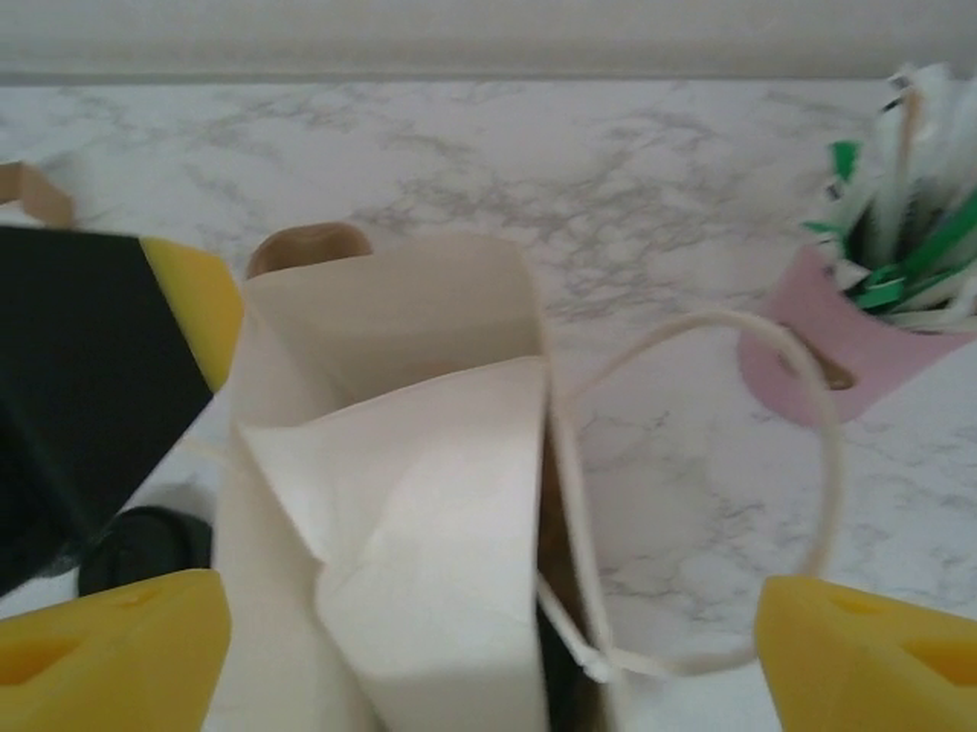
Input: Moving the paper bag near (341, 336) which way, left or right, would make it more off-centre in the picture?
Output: Left
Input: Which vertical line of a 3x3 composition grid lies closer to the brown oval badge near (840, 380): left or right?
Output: Right
